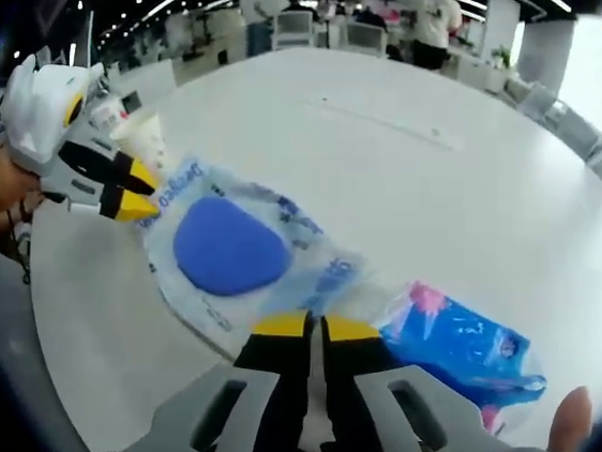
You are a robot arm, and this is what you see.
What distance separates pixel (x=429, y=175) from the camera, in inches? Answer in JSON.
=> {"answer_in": 9.1}
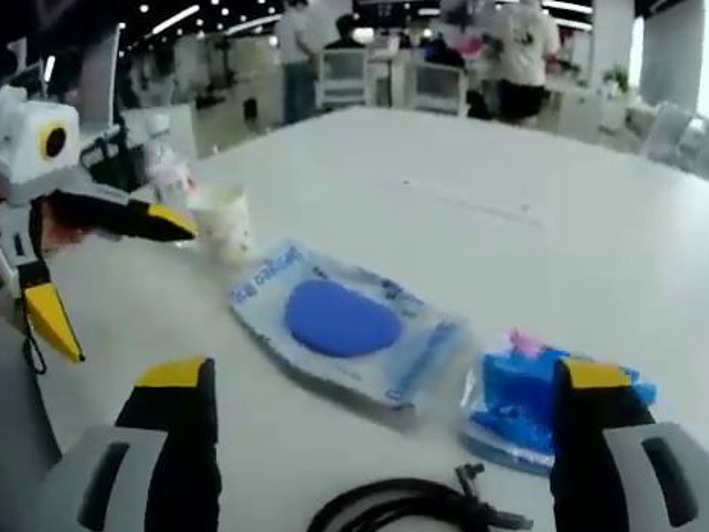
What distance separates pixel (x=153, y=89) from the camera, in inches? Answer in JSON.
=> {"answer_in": 143.7}
